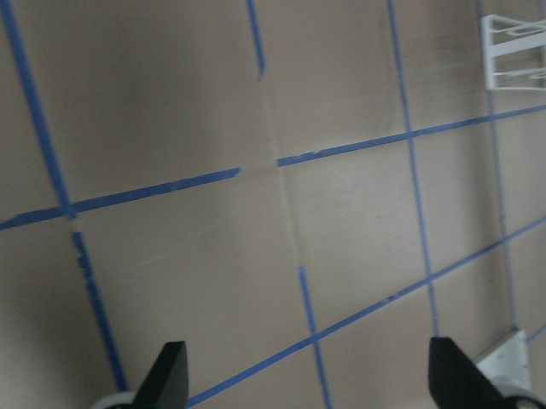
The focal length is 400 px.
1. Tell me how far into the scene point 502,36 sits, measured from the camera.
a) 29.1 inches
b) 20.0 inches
a
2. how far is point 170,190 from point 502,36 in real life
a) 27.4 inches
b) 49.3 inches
a
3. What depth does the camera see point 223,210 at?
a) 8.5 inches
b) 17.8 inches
b
